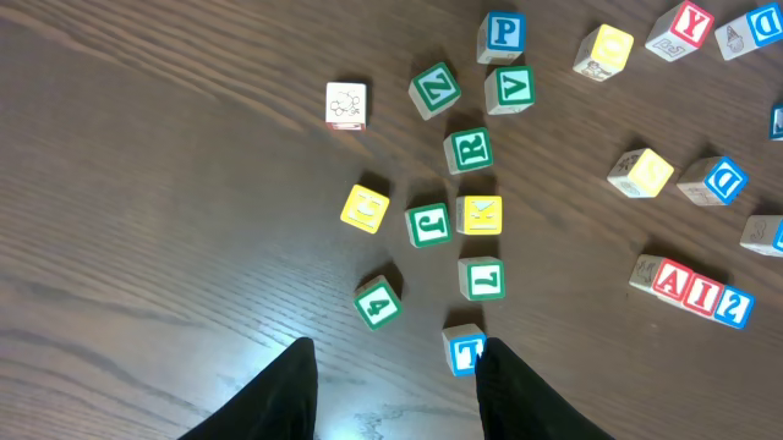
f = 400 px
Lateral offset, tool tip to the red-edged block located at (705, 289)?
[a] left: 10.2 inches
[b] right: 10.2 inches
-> b
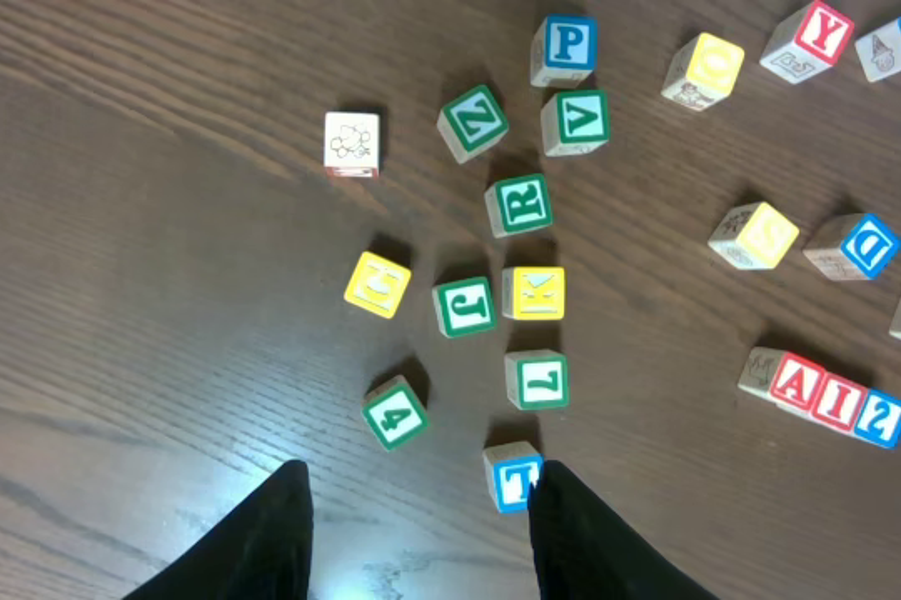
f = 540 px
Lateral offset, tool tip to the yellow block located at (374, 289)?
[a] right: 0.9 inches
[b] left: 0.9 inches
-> b
